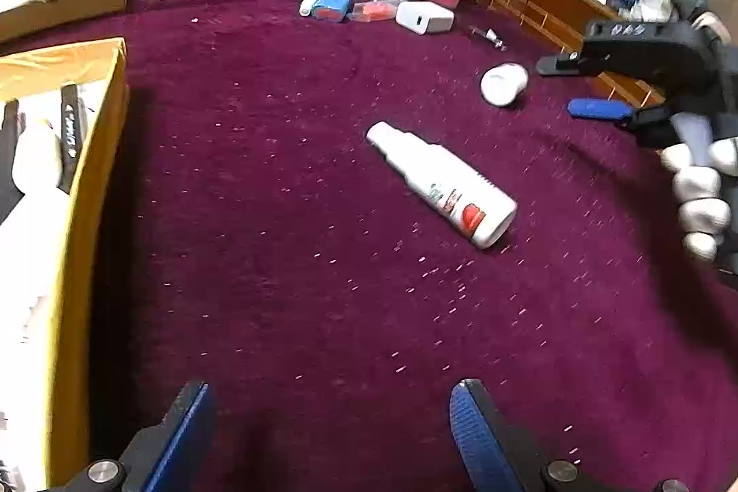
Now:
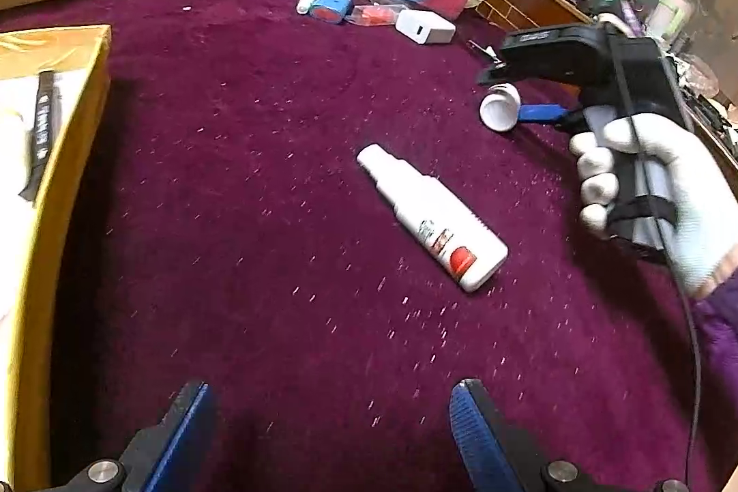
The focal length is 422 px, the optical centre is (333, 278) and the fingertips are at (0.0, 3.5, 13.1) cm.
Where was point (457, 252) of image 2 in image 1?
[467, 210]
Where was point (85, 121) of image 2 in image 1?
[110, 125]
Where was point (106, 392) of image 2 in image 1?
[141, 364]
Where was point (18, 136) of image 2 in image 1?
[48, 140]
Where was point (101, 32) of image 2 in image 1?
[117, 44]
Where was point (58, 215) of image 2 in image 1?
[90, 208]
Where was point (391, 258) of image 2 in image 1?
[406, 224]
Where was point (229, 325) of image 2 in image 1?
[255, 292]
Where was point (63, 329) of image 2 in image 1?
[99, 309]
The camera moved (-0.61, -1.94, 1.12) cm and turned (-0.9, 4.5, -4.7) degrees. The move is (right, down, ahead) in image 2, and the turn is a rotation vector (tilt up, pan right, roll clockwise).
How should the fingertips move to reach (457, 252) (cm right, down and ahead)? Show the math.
Same point in image 1: (467, 210)
Lens distortion: small
Without the rotation = (467, 210) rotated by (0.9, -4.5, 4.7) degrees = (437, 214)
Disparity in y = 214 - 252 = -38 px
Pixels from centre = 214 - 278 = -64 px
Depth = (focal length * move down - pixels from centre * move ahead) / disparity = (422 * (-1.94) - (-64) * 1.12) / (-38) = (-818.68 - (-71.68)) / (-38) = -747 / (-38) = 19.7 cm
Right of the camera ~ 6.0 cm
Down from the camera ~ -1.2 cm
Offset = (right, down, depth) - fingertips = (6.0, -1.2, 19.7) - (0.0, 3.5, 13.1) = (6.0, -4.7, 6.6) cm
Between the fingers? no
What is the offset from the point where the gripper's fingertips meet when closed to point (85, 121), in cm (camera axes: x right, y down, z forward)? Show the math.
Same point in image 1: (110, 125)
Lens distortion: too large to triangulate
Depth by eye ~ 17.2 cm
Right of the camera ~ -12.2 cm
Down from the camera ~ -7.7 cm
Offset = (right, down, depth) - fingertips = (-12.2, -7.7, 17.2) - (0.0, 3.5, 13.1) = (-12.2, -11.2, 4.1) cm
Between the fingers? no
